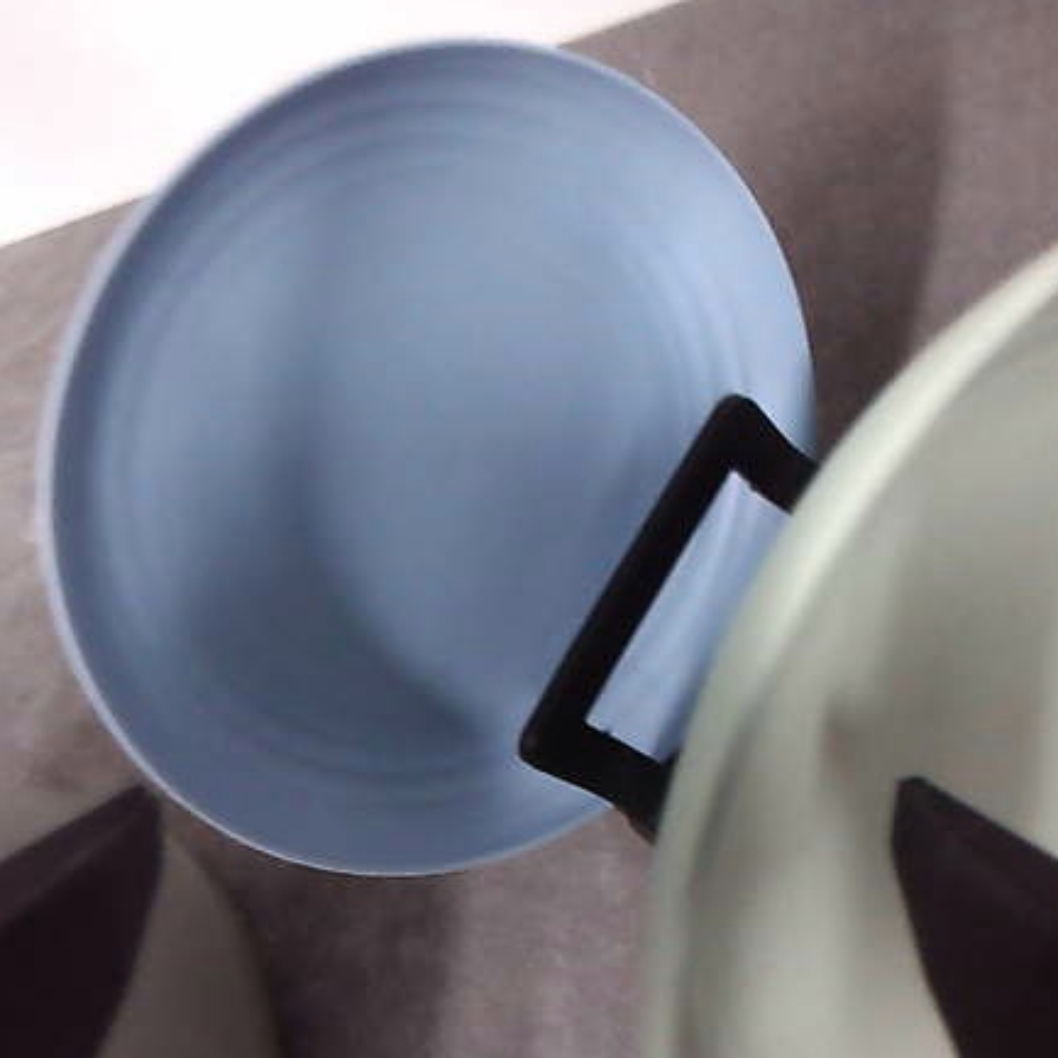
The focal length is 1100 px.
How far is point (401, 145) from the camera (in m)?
0.247
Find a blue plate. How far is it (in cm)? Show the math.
Location: (392, 372)
Opposite edges: (195, 811), (615, 74)
Size in the image = sqrt((615 - 195)^2 + (811 - 74)^2) = 848 px
Actual size: about 19.1 cm
Depth = focal length * actual size / size in the image = 1100 * 19.1 / 848 = 24.8 cm
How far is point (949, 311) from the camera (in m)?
0.332
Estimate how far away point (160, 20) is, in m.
0.506
